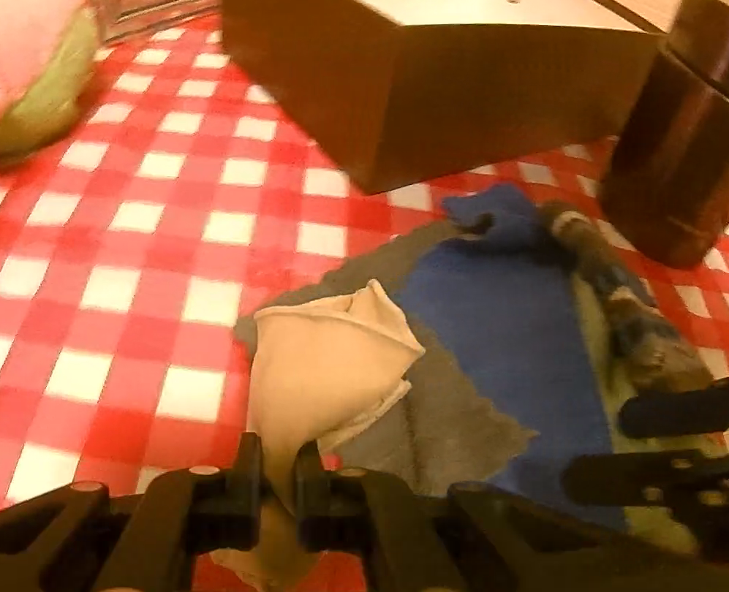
Work out how far the brown box at (442, 70) is from the camera's viewpoint. Use metres.

0.298

Work out how far the dark jar at (705, 121) is from the camera's viewpoint. Use metres.

0.291

How far away does the spot at (350, 137) sit from the point where this was shot in metres?

0.336

the camera and the beige cloth at (333, 355) more than 0.2 meters apart?

nope

i need the depth for the spot at (495, 199)
Use metres.

0.353

Pick the nearer of the spot at (257, 191) and the spot at (607, 192).

spot at (257, 191)

Need the camera-distance difference: the spot at (188, 327) minus the spot at (414, 510). Use metres.

0.172

